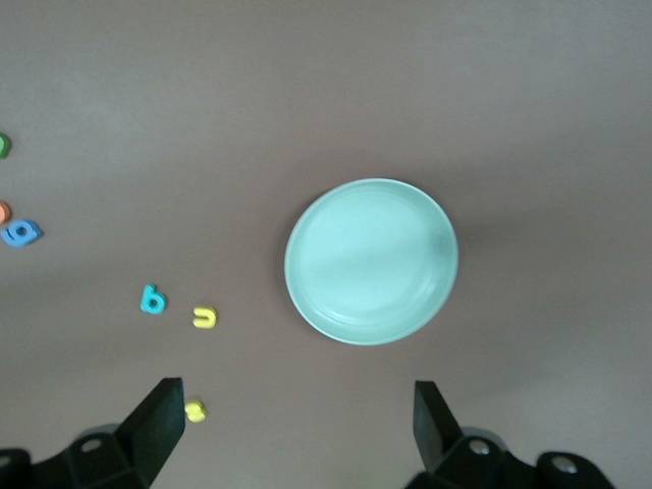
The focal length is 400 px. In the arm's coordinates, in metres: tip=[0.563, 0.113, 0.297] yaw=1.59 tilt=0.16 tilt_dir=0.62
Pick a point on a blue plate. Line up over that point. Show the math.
Blue plate: at (372, 250)
Going straight down, the gripper lands at: (293, 240)
Gap right in the picture ≈ 0.092 m
Gap up in the picture ≈ -0.020 m
Picture right, in the arm's axes = (cos(yaw), sin(yaw)) = (cos(1.59), sin(1.59)) = (-0.019, 1.000)
Picture up, in the arm's axes = (-sin(yaw), cos(yaw)) = (-1.000, -0.019)
Move = gap right * picture right + gap up * picture up = 0.092 * (-0.019, 1.000) + (-0.020) * (-1.000, -0.019) = (0.018, 0.092) m
Target = tip + move = (0.563, 0.113) + (0.018, 0.092) = (0.581, 0.205) m
Distance to move = sqrt(0.018^2 + 0.092^2) = 0.094 m
Already lined up (within 0.02 m)? 0.094 >= 0.02, so no
